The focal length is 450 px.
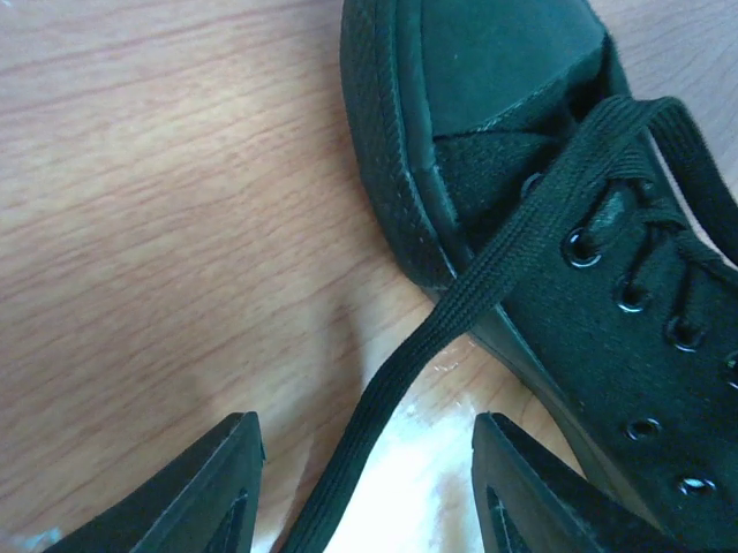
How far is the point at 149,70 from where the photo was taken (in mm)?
108

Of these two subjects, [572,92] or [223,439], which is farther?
[572,92]

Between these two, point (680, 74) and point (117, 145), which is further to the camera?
point (680, 74)

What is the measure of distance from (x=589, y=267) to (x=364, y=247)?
5.7 centimetres

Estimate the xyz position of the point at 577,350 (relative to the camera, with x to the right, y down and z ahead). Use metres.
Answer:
(0.050, 0.017, 0.106)

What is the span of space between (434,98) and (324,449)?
0.089m

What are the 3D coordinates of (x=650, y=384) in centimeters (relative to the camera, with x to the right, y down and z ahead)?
(6.8, 2.5, 10.6)

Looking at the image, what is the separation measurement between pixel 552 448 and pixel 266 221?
0.116 metres

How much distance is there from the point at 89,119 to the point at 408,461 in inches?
4.64

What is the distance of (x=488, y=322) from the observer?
0.378ft

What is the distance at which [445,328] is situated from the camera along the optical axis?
0.334 ft

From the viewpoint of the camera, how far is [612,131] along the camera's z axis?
9.9cm

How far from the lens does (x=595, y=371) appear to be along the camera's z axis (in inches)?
4.18

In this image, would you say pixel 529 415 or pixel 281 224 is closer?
pixel 281 224

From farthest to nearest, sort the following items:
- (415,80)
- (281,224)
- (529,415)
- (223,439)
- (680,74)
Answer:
(680,74) > (529,415) > (281,224) > (415,80) > (223,439)

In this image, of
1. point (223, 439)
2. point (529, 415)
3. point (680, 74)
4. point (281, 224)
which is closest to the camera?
point (223, 439)

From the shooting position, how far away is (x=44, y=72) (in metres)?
0.099

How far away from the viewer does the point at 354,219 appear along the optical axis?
127 millimetres

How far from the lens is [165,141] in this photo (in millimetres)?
108

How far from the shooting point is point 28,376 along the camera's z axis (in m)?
0.092

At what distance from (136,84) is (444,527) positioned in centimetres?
14.2

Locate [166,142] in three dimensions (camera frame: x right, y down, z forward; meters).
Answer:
(-0.048, -0.033, 0.108)
